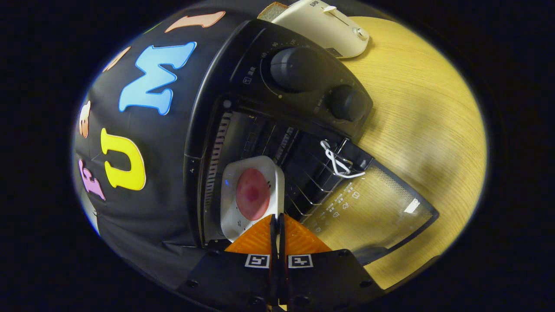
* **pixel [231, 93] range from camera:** 7 centimetres.
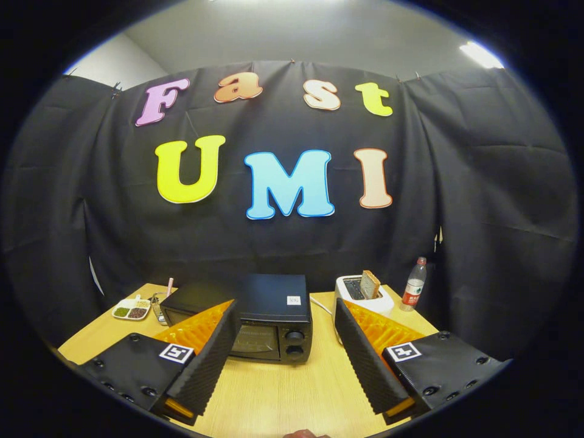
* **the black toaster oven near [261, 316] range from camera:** 32 centimetres.
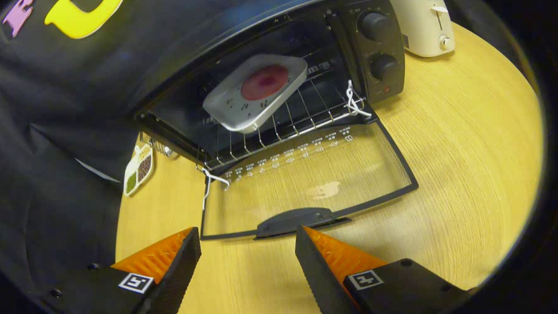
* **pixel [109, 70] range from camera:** 41 centimetres.
